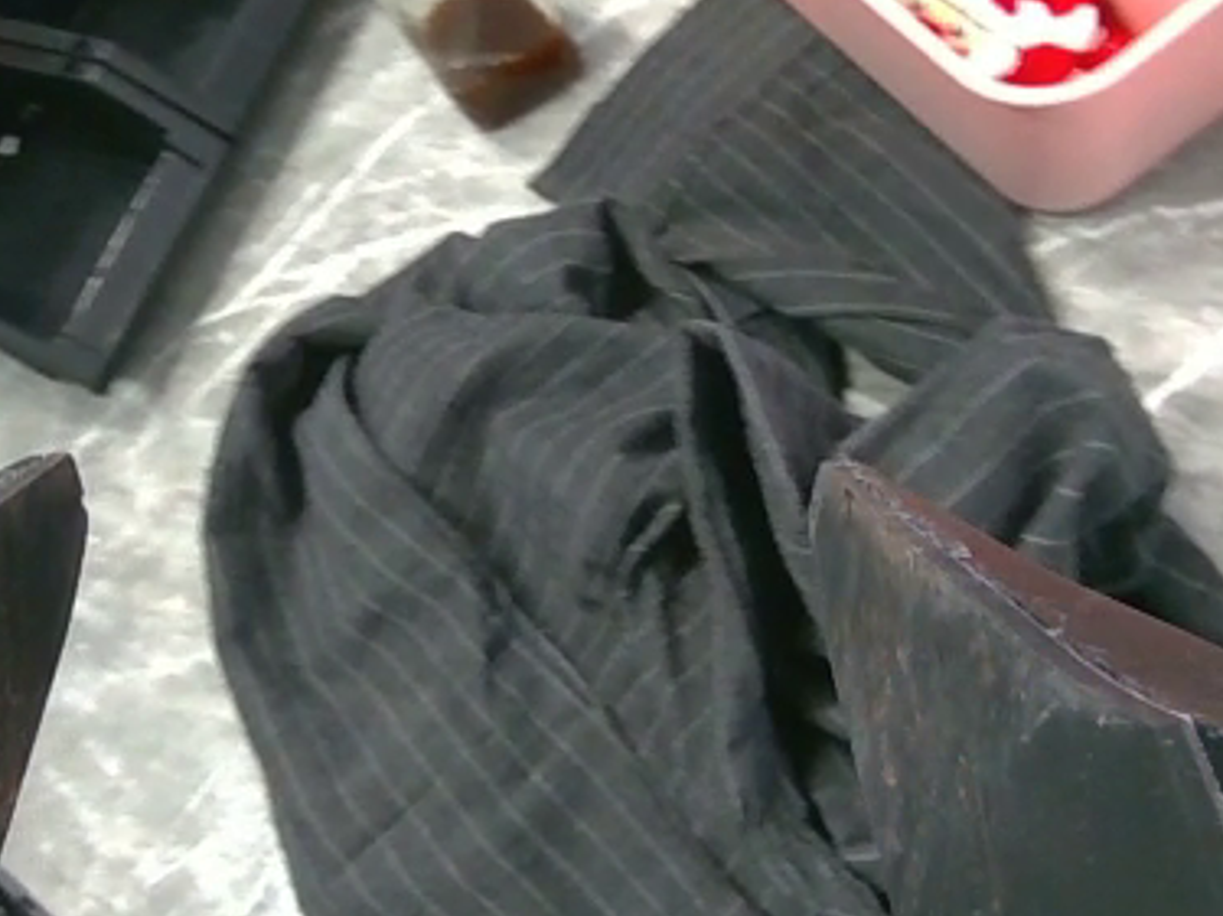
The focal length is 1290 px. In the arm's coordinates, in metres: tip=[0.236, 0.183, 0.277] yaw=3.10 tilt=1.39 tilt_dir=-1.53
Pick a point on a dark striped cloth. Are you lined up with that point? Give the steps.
Dark striped cloth: at (513, 474)
Where the gripper would land if lowered vertically: (886, 806)
Gap right in the image ≈ -0.090 m
Gap up in the image ≈ 0.097 m
Image right, in the arm's axes = (cos(yaw), sin(yaw)) = (cos(3.10), sin(3.10)) = (-0.999, 0.042)
Image up, in the arm's axes = (-sin(yaw), cos(yaw)) = (-0.042, -0.999)
Move = gap right × image right + gap up × image up = -0.090 × (-0.999, 0.042) + 0.097 × (-0.042, -0.999) = (0.086, -0.101) m
Target = tip + move = (0.236, 0.183) + (0.086, -0.101) = (0.322, 0.082) m
Length of the move = √(0.086² + (-0.101)²) = 0.133 m
Lined up (within 0.02 m)? 0.133 ≥ 0.02, so no
